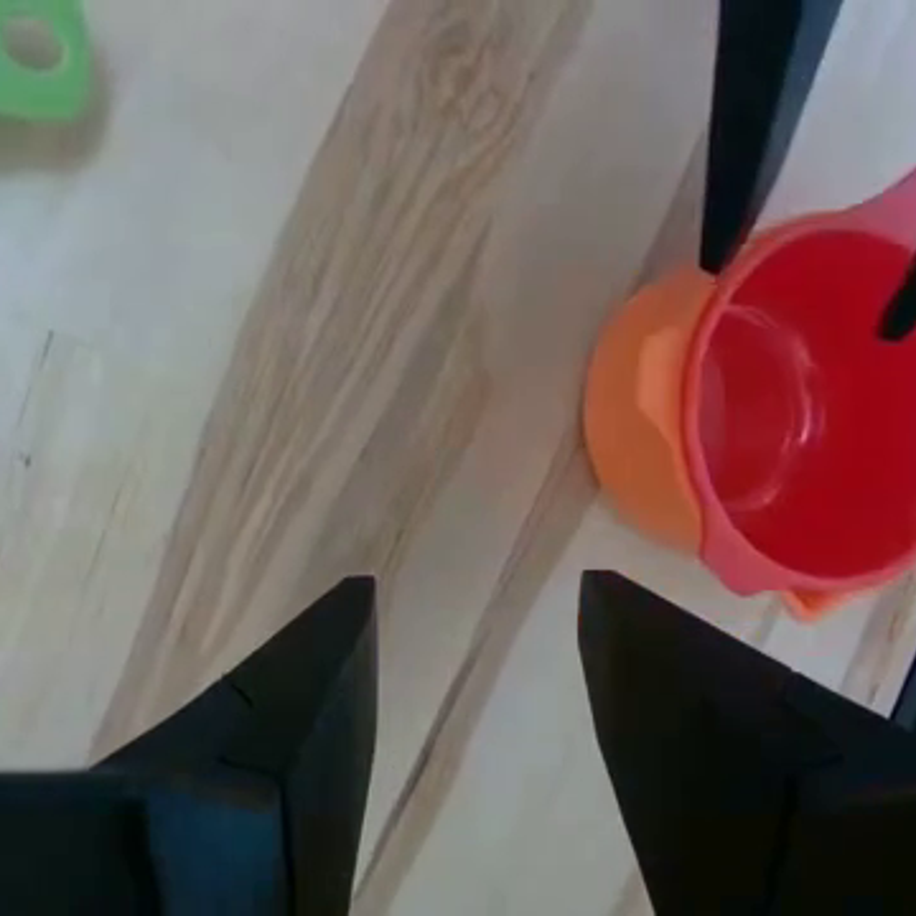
The lateral offset of the orange cup near column 637, row 421 from the gripper fingertips is 4.2 cm to the right.
Looking down the gripper's axis, the fingertips are behind the orange cup near column 637, row 421 by 8.1 cm.
